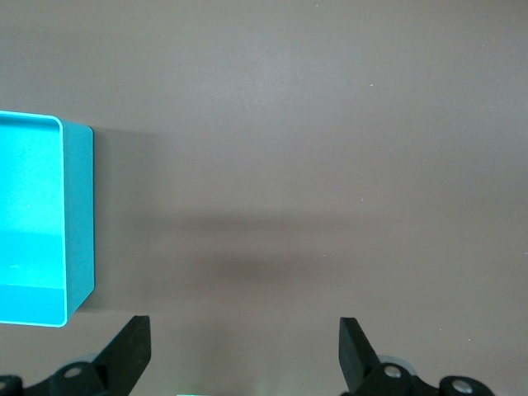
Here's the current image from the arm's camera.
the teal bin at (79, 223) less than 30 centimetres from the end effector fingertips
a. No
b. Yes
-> a
